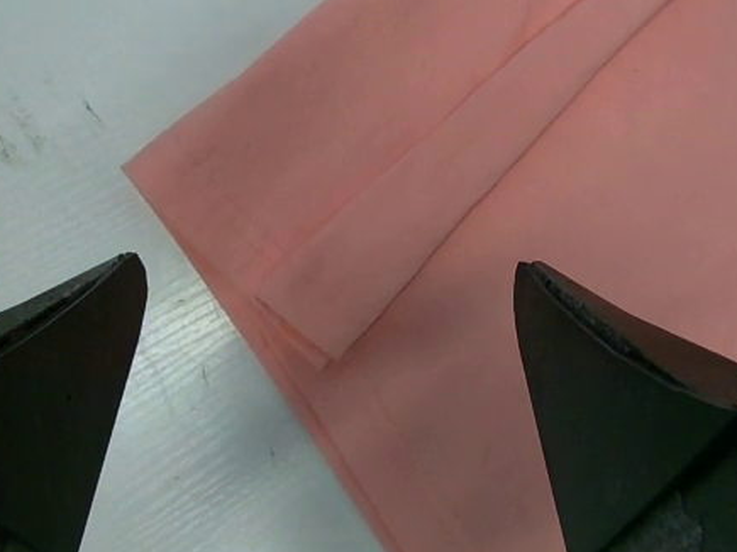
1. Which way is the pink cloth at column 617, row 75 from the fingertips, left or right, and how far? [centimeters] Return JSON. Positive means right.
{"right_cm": 12.0}
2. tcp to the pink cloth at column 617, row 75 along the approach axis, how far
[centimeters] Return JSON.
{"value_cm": 14.6}
